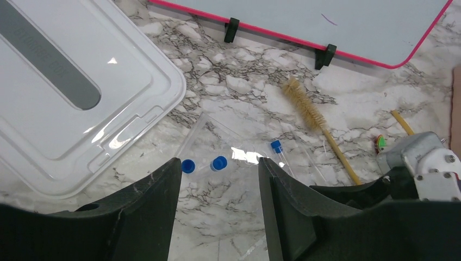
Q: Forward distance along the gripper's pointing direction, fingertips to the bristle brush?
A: 0.158 m.
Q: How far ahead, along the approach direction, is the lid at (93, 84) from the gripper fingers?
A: 0.146 m.
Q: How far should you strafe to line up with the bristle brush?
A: 0.126 m to the right.
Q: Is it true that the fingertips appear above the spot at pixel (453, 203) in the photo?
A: Yes.
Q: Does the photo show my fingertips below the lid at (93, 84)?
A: Yes.
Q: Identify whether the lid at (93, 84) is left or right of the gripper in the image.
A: Left.
